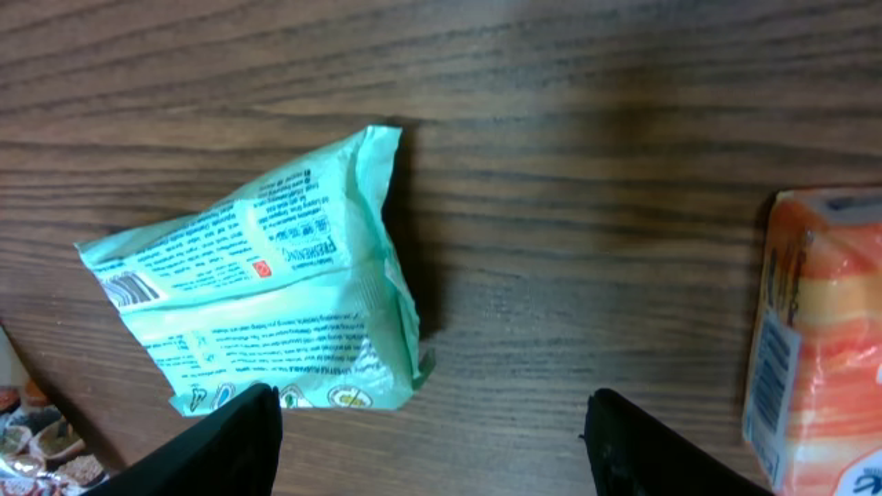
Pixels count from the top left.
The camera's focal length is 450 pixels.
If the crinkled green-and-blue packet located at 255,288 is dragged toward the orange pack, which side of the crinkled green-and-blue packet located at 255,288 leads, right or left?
right
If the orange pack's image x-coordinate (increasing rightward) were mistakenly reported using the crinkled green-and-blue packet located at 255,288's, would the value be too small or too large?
too small
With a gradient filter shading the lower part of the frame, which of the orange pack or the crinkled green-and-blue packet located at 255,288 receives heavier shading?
the orange pack
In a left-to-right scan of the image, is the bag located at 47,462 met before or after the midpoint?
before
